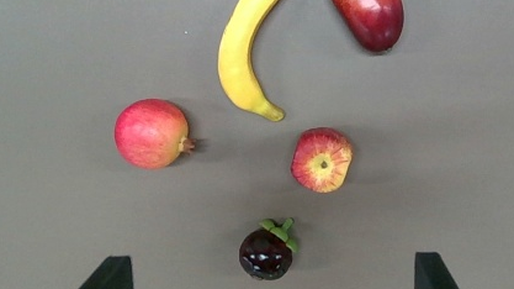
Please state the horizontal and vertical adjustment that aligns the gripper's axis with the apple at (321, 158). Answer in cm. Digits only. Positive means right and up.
[+2.4, -4.5]
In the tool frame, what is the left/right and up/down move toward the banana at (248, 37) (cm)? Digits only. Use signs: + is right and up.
[-5.4, +8.1]
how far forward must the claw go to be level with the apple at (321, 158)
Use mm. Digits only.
336
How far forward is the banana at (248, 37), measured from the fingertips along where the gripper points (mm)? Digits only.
364
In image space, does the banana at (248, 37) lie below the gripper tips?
no
